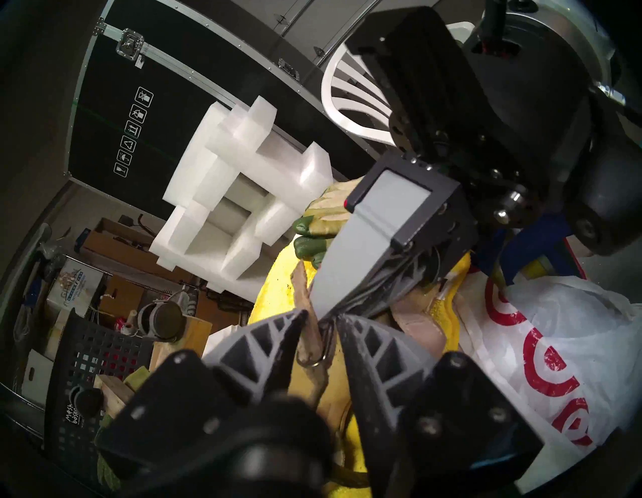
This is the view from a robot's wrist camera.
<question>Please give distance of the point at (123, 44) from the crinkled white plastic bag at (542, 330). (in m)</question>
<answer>1.297</answer>
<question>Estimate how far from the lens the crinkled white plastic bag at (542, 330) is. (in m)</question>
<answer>0.118</answer>
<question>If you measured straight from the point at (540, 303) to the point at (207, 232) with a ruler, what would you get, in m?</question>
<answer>1.235</answer>
